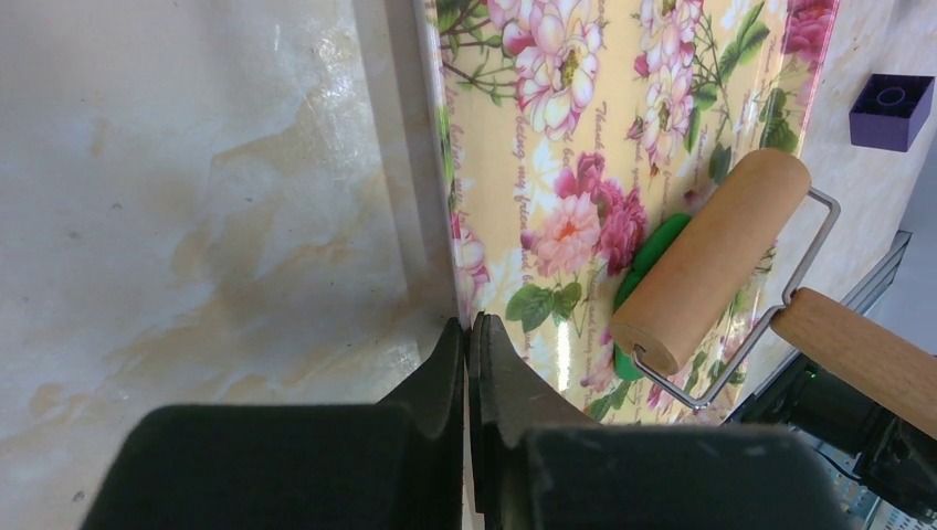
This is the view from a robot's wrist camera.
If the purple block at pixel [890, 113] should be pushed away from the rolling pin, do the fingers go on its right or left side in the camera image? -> Left
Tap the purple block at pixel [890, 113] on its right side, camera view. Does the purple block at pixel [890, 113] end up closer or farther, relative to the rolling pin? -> Closer
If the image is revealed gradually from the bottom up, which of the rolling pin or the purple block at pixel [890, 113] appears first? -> The rolling pin
